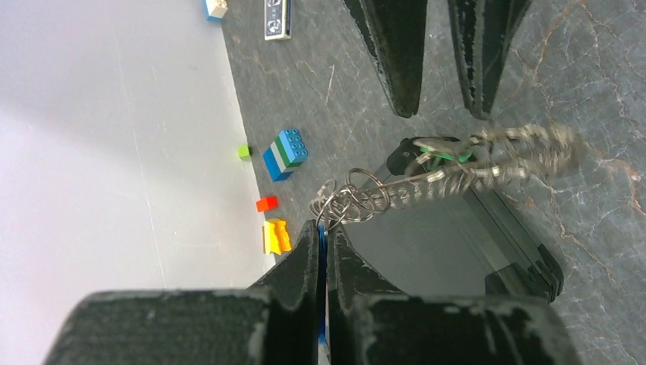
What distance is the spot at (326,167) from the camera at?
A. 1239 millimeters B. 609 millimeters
B
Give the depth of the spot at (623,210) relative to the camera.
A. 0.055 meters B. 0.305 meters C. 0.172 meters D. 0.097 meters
B
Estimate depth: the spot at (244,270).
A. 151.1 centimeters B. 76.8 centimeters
B
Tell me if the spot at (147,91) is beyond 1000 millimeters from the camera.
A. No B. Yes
A
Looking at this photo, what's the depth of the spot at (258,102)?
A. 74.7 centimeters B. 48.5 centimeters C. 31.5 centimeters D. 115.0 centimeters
A
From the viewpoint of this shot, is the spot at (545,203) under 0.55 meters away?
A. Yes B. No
A
